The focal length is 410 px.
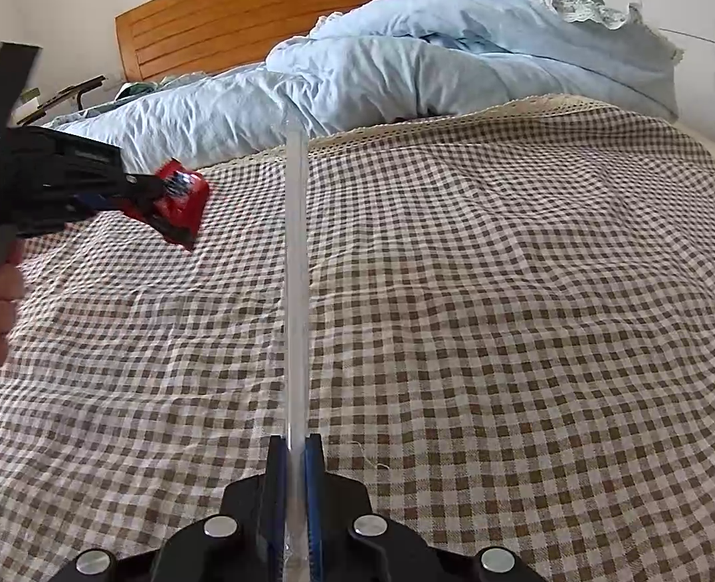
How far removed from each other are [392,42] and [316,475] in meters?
0.58

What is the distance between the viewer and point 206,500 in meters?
0.17

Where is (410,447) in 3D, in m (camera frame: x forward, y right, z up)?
(0.192, 0.028, -0.076)

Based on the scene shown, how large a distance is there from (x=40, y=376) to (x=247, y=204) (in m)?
0.32

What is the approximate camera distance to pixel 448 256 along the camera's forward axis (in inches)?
12.83

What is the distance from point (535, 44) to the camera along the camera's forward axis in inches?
20.56

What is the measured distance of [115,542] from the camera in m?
0.14

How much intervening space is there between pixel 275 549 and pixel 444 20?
2.448ft

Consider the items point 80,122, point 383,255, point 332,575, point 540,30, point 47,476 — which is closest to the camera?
point 332,575

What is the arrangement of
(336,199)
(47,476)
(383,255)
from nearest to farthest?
(47,476) → (383,255) → (336,199)

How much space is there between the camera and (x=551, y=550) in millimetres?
134

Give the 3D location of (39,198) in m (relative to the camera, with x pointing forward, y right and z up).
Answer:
(0.150, -0.149, 0.051)

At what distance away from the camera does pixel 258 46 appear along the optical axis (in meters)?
1.49

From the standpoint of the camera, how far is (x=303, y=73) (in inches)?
23.83

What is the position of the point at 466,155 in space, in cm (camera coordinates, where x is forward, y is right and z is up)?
(48.6, 14.1, 17.1)

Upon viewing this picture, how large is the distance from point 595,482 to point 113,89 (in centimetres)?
215.0

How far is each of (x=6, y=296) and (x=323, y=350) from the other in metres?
0.19

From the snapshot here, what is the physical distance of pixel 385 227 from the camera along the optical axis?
0.38 meters

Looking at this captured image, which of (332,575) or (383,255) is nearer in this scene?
(332,575)

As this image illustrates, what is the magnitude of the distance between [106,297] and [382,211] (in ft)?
0.92

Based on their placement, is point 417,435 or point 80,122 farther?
point 80,122

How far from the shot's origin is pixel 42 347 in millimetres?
275
